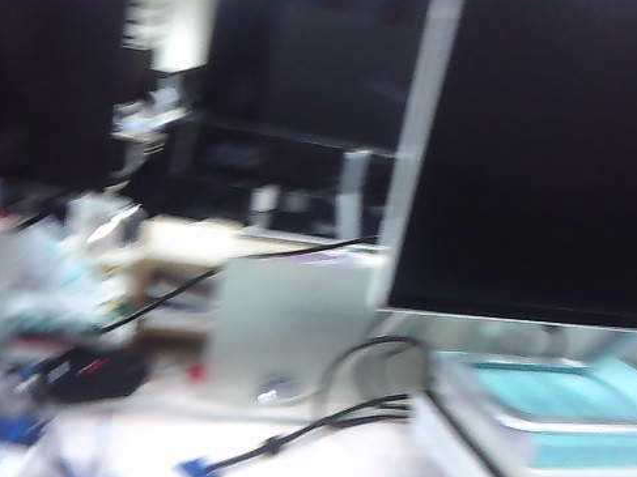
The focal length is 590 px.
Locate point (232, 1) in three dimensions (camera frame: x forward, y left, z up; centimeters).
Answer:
(77.6, 11.3, 31.0)

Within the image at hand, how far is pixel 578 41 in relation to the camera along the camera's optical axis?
474 mm

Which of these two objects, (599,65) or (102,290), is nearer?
(599,65)

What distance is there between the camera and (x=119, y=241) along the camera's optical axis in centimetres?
96.0

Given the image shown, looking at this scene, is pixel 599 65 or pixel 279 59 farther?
pixel 279 59

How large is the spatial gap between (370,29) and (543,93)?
1.377 ft

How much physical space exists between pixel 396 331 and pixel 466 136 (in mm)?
282

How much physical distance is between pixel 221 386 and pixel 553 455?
0.35 metres

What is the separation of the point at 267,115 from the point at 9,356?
43.6 centimetres

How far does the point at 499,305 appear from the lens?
0.53m

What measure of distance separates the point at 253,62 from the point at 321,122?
0.12 meters

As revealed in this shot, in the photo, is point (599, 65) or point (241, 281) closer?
point (599, 65)

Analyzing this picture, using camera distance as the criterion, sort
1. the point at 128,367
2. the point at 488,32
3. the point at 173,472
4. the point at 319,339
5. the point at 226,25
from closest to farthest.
the point at 488,32
the point at 173,472
the point at 128,367
the point at 319,339
the point at 226,25

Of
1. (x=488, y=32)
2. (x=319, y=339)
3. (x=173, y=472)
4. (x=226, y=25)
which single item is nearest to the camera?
(x=488, y=32)

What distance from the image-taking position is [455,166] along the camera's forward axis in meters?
0.48

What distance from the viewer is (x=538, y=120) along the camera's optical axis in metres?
0.49

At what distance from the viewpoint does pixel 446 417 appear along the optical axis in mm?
616

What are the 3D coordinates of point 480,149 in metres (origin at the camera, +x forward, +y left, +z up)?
(0.481, -0.130, 0.071)

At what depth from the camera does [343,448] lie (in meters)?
0.61

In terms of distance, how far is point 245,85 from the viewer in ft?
2.63

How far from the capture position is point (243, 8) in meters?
0.78

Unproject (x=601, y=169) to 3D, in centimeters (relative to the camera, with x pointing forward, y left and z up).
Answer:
(51.6, -24.0, 5.9)

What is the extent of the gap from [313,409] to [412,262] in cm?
26.7
